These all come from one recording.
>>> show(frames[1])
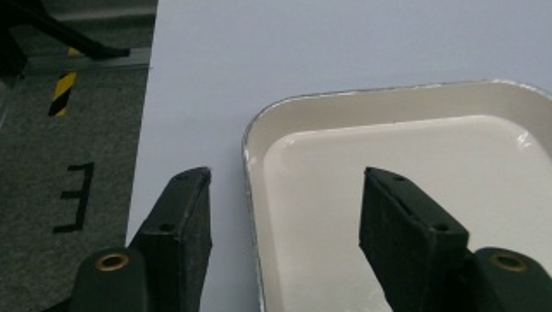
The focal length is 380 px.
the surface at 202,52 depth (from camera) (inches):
9
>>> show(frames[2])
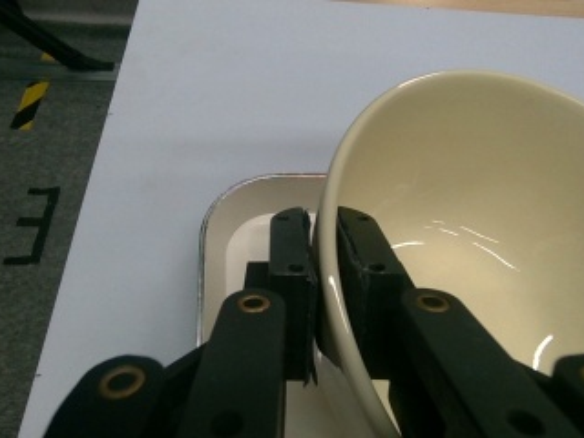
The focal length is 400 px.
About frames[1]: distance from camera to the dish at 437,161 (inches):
7
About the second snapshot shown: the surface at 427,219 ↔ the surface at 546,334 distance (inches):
2
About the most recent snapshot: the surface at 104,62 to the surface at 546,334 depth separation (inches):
39
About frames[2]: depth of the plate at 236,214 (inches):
6
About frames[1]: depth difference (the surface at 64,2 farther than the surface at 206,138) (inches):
44
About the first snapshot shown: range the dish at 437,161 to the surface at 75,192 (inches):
36
